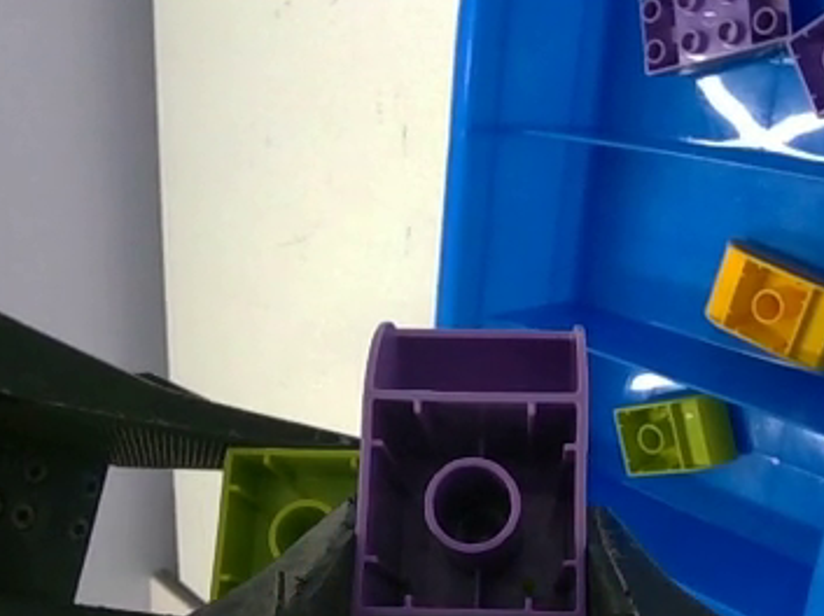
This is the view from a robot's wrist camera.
Input: Which side of the lime-green brick at pixel (x=281, y=493) is the inner side, facing the lime green brick at pixel (x=685, y=435), in the image, right or left?
(A) left
(B) right
Output: (B)
Input: If a scanner swept across the photo starting from its left edge, which would it reach first, the lime-green brick at pixel (x=281, y=493) or the lime green brick at pixel (x=685, y=435)?
(A) the lime green brick
(B) the lime-green brick
Output: (B)
